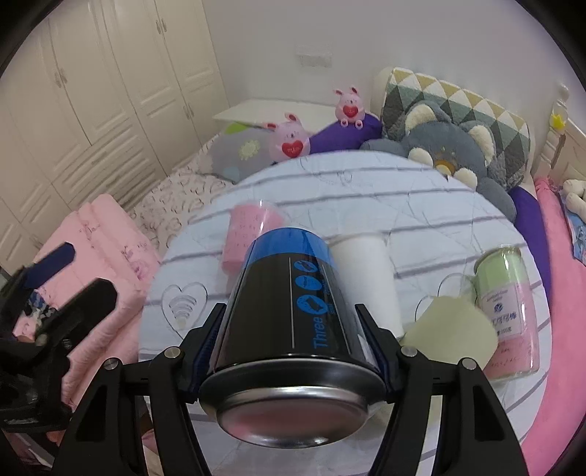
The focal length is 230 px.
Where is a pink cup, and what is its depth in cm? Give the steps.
Position in the image: (251, 219)
Edge pixels: (222, 253), (270, 204)
Span in the image = √((270 − 222)² + (253 − 204)²) = 69 px
Physical span ≈ 6.8 cm
Distance = focal length × physical span ÷ span in the image = 230 × 6.8 ÷ 69 = 22.7 cm
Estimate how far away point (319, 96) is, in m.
1.130
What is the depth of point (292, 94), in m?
1.225
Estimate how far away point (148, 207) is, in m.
1.084
